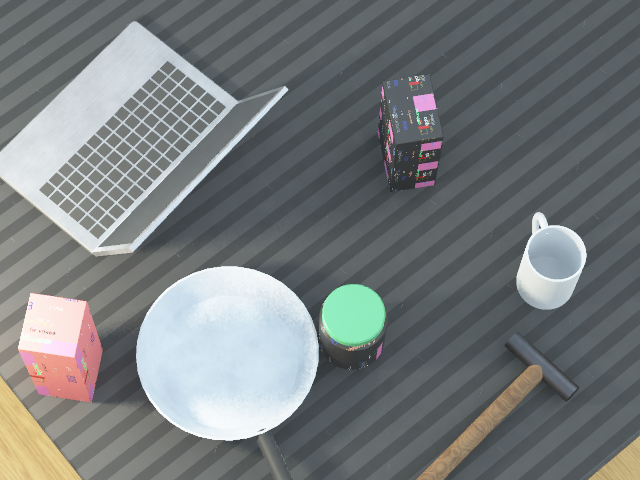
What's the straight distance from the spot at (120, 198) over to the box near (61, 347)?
1.1 feet
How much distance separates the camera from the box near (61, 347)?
7.2 feet
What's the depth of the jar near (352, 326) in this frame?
7.5 feet
